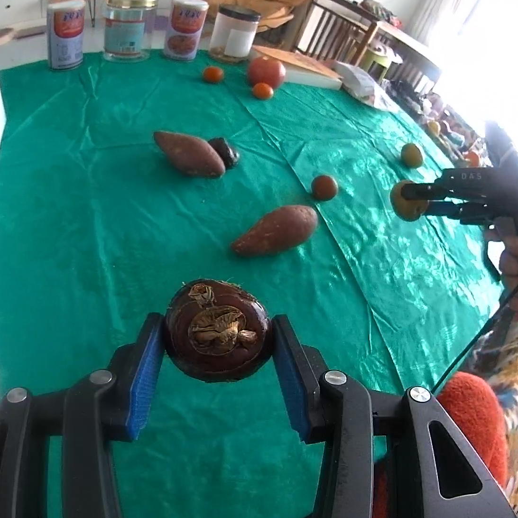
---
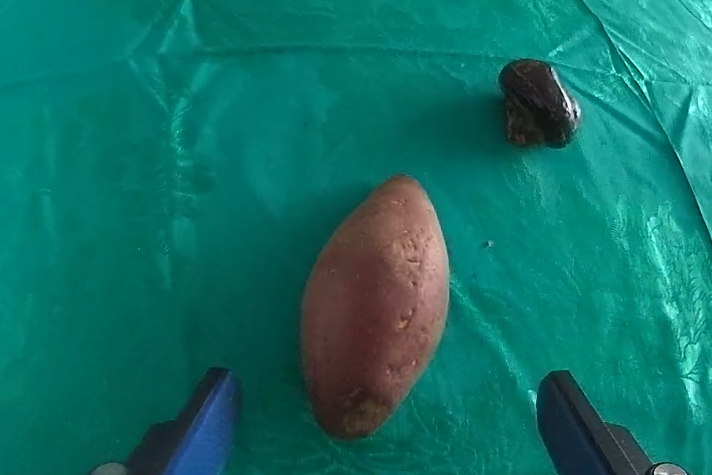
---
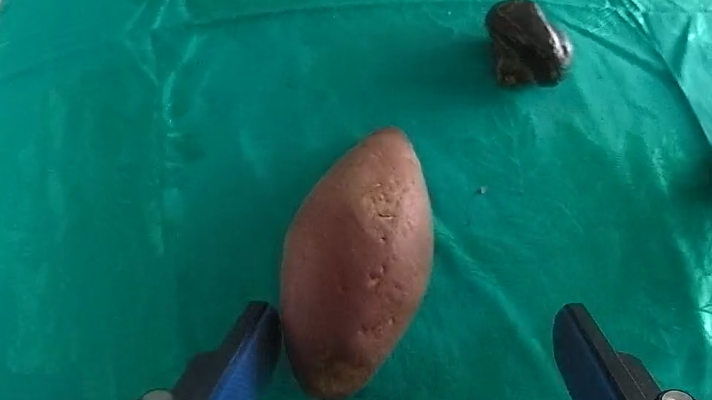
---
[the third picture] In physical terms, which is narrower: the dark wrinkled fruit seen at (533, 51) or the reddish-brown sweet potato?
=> The dark wrinkled fruit.
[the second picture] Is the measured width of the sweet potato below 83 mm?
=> Yes.
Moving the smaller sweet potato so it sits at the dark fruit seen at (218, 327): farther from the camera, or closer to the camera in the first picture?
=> Closer.
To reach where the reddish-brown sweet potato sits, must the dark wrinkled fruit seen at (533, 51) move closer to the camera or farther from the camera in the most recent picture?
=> Closer.
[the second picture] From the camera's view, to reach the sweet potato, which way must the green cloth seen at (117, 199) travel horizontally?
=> Right.
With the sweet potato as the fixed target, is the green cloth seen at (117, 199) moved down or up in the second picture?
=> Down.
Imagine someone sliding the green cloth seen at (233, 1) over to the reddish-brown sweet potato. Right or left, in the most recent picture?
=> Right.
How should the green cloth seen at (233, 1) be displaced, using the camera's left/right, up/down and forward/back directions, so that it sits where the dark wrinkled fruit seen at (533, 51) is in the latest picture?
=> 124 mm to the right, 31 mm down, 15 mm back.
